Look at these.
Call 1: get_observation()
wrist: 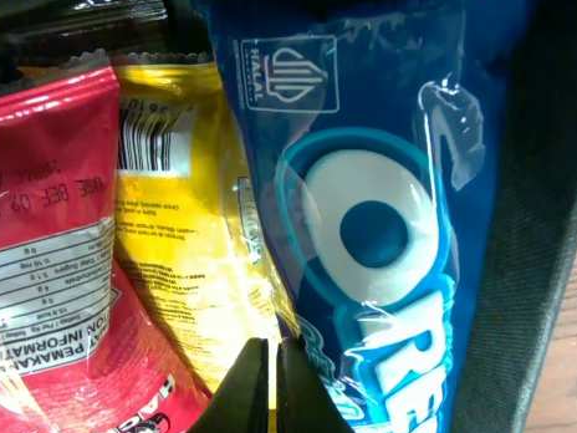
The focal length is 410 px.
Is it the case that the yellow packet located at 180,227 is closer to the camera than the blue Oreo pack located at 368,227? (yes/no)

No

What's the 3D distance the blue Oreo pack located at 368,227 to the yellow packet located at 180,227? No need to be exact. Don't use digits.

Five centimetres

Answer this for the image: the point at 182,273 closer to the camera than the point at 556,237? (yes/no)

No

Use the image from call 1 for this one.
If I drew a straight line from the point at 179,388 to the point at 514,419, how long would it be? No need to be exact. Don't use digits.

Ten centimetres

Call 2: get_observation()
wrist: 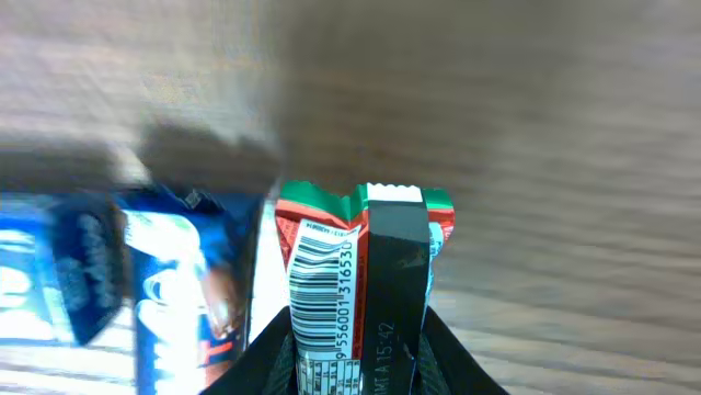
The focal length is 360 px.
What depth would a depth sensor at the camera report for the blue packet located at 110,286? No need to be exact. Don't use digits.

Ten centimetres

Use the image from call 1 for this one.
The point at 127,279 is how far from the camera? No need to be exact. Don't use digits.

Twelve centimetres

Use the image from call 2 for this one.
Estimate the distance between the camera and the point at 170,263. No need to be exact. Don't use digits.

Nine centimetres

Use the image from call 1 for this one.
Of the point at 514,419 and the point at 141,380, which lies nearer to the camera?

The point at 514,419

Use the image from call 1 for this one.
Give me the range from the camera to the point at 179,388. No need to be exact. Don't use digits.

Thirteen centimetres

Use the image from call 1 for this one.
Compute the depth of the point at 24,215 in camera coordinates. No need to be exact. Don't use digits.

Nine centimetres

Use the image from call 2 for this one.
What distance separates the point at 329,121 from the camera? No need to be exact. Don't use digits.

Ten centimetres

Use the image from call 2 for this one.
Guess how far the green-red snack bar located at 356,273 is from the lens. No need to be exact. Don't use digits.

Seven centimetres

